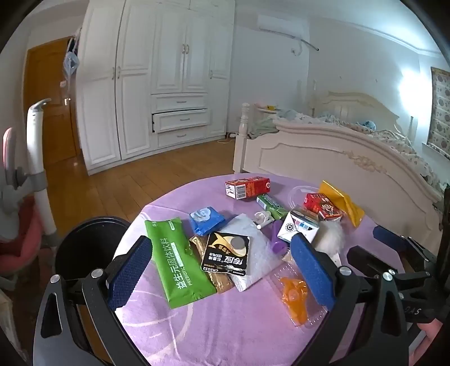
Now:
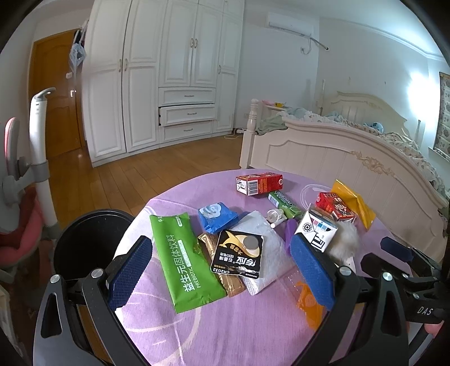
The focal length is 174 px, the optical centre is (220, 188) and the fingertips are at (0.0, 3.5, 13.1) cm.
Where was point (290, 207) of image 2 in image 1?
[277, 209]
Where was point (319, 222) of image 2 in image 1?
[300, 222]
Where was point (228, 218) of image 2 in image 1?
[216, 221]
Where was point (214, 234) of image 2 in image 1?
[204, 236]
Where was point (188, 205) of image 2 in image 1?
[180, 210]
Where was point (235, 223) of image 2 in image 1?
[223, 225]
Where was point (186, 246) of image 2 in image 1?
[178, 248]
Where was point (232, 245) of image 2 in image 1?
[220, 245]
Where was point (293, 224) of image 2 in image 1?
[279, 224]
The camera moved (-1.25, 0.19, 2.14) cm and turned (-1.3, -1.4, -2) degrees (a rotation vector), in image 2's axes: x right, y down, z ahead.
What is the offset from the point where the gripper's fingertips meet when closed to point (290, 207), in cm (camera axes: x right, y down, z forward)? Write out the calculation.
Same point in image 1: (277, 209)
Lens distortion: small
With the camera's turn undone = (277, 209) rotated by (1.3, 1.4, 2) degrees = (281, 207)
Shift in x = 281 - 290 = -9 px, too small to triangulate
Depth by eye ≈ 30.8 cm
Right of the camera ≈ 13.1 cm
Down from the camera ≈ 3.7 cm
Offset = (right, down, depth) - fingertips = (13.1, 3.7, 30.8) - (0.0, 3.5, 13.1) = (13.1, 0.2, 17.7) cm
Would closing now pinch that exact spot? no
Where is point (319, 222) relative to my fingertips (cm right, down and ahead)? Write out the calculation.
Same point in image 1: (300, 222)
Lens distortion: too large to triangulate
Depth by eye ≈ 18.9 cm
Right of the camera ≈ 12.3 cm
Down from the camera ≈ 4.3 cm
Offset = (right, down, depth) - fingertips = (12.3, 4.3, 18.9) - (0.0, 3.5, 13.1) = (12.3, 0.8, 5.8) cm
Would closing now pinch that exact spot? no
